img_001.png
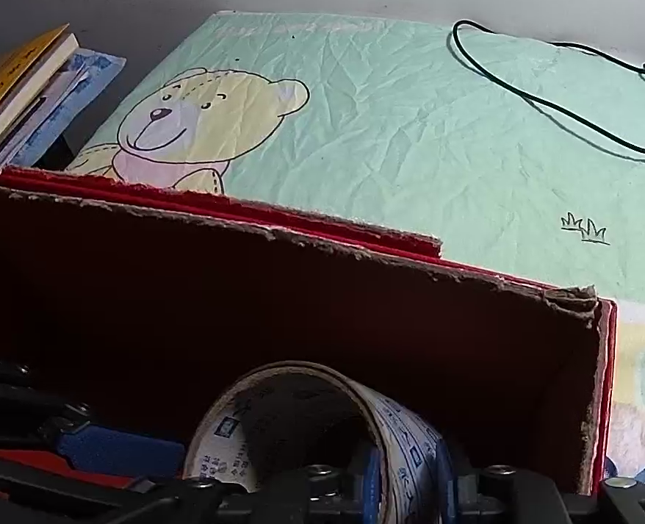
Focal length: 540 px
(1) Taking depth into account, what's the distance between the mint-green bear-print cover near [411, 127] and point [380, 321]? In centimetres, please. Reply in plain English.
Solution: approx 22.4 centimetres
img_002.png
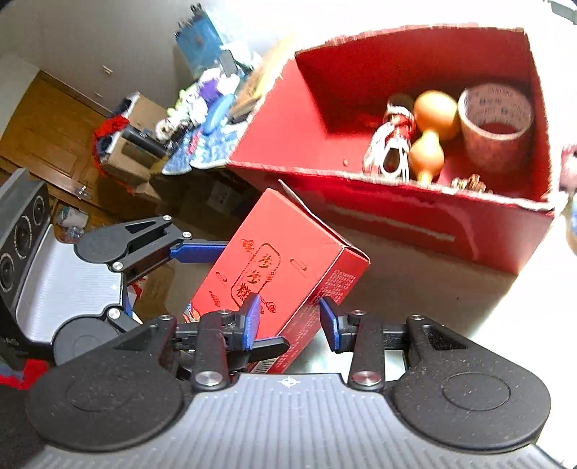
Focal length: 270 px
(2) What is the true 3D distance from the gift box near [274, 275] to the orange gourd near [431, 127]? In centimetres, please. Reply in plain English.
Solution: Approximately 20.5 centimetres.
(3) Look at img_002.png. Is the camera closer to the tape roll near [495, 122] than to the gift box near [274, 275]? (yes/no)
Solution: no
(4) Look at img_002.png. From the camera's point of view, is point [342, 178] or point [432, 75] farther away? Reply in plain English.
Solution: I think point [432, 75].
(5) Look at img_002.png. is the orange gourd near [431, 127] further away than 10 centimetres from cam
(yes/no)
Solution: yes
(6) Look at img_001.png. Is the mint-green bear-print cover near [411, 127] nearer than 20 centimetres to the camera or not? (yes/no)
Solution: no
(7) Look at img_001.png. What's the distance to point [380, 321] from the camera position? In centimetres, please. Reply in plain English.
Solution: Estimated at 17.3 centimetres.
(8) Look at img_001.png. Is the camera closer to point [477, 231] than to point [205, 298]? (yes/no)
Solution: no
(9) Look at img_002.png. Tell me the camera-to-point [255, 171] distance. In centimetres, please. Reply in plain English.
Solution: Roughly 22.9 centimetres from the viewpoint.
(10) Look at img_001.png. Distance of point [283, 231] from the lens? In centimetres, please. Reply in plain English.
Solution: I'd say 15.9 centimetres.
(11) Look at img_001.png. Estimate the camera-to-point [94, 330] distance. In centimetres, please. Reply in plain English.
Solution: 24.9 centimetres, roughly.
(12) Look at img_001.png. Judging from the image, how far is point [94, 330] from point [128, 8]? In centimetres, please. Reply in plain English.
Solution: Looks like 40.1 centimetres.
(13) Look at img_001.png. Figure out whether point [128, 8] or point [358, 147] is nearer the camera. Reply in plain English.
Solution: Point [358, 147] sits closer.
